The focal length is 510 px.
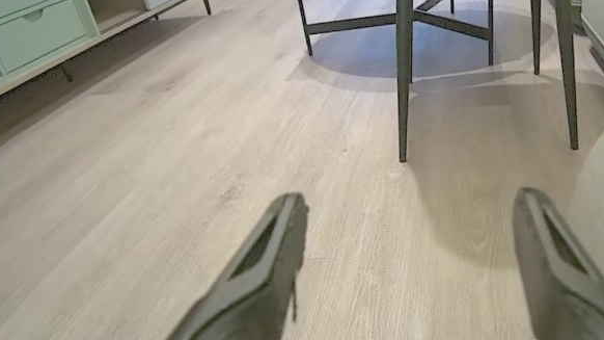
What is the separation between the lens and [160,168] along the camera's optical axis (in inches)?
54.74

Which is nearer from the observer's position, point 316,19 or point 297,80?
point 297,80

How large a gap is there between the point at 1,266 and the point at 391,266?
79.2 cm

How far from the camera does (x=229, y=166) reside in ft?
4.323

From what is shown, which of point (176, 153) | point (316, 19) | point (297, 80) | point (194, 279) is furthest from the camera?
point (316, 19)

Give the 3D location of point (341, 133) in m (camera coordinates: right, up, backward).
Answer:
(0.105, 0.095, -1.343)

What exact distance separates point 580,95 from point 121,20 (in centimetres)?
180.0

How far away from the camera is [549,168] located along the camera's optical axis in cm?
100.4

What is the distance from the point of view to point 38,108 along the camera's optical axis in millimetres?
1999

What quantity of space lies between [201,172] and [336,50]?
33.74 inches

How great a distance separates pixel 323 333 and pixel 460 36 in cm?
135.1

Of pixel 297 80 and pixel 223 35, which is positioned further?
pixel 223 35

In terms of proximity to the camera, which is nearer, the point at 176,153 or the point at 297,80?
the point at 176,153

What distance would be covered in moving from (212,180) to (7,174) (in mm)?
642

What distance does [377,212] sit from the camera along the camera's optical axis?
1016 mm

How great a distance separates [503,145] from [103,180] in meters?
0.983

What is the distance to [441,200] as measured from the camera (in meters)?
1.002

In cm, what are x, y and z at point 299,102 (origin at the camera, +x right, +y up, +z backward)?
(-0.5, 20.6, -157.5)

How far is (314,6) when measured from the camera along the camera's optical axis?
8.745 ft

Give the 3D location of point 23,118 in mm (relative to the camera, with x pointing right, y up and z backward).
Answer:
(-934, 186, -1951)

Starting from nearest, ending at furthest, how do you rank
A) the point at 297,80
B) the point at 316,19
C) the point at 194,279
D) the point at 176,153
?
the point at 194,279
the point at 176,153
the point at 297,80
the point at 316,19

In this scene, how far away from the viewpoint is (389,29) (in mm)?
2040

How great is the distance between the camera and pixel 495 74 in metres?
1.459
